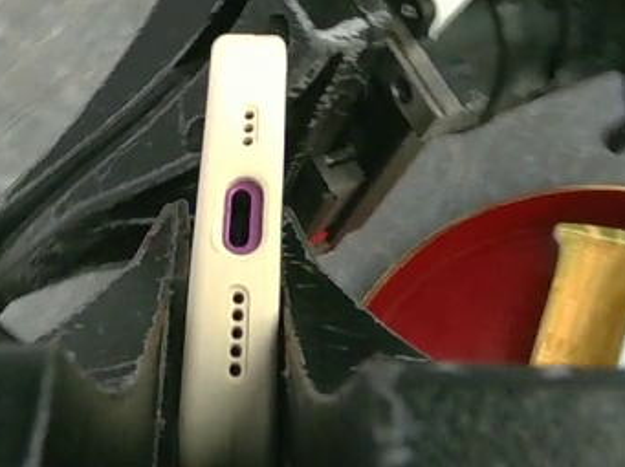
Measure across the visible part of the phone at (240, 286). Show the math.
True size ≈ 1.1 cm
Endpoints: (190, 285), (279, 287)
Apparent size = √((279 − 190)² + (287 − 285)²) = 89 px
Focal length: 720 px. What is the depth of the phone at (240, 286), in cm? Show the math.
Distance from the camera = focal length × true size ÷ apparent size = 720 × 1.1 ÷ 89 = 8.9 cm
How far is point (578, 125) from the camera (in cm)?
40.0
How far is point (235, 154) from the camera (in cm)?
10.1
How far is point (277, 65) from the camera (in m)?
0.11
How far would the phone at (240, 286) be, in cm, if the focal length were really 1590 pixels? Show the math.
Distance from the camera = focal length × true size ÷ apparent size = 1590 × 1.1 ÷ 89 = 19.7 cm
